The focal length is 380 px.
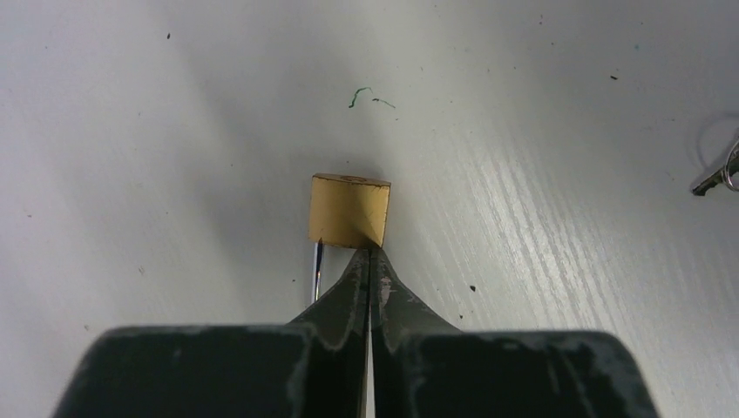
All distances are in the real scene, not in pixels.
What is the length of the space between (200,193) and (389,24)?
103mm

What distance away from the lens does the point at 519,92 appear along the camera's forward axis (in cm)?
14.0

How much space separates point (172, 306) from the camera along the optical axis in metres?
0.171

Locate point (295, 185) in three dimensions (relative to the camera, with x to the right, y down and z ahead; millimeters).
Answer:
(-33, -10, 155)

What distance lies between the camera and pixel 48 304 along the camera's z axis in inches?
7.02

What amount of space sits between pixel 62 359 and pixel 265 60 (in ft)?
0.574

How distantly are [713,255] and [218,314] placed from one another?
0.203m

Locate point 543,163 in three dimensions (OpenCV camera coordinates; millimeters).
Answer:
(64, -18, 143)

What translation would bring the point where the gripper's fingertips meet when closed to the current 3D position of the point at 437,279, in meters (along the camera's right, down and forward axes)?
(0.028, 0.010, 0.005)

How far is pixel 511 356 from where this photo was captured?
32 mm

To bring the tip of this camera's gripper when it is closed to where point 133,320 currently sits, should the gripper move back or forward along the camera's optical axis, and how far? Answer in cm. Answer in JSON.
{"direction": "forward", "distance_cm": 2.5}

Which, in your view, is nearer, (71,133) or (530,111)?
(530,111)

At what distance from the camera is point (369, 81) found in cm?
14.6

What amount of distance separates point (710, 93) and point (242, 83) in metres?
0.174

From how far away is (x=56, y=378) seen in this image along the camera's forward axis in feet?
0.605

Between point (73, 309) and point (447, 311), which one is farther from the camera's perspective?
point (73, 309)

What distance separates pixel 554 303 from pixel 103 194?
199 millimetres

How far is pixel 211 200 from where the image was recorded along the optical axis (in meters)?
0.161

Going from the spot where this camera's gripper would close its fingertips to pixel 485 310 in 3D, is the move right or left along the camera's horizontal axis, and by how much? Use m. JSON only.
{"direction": "right", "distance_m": 0.047}

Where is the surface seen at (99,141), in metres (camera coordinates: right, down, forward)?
(-0.120, -0.030, 0.162)

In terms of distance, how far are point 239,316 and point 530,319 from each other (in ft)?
0.410

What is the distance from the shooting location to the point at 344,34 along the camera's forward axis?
0.144m

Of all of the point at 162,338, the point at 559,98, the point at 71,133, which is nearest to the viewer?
the point at 162,338

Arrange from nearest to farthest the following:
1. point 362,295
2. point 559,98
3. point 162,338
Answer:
point 162,338
point 362,295
point 559,98

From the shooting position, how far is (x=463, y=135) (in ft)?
0.475

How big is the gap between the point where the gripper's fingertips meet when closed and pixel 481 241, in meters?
0.045
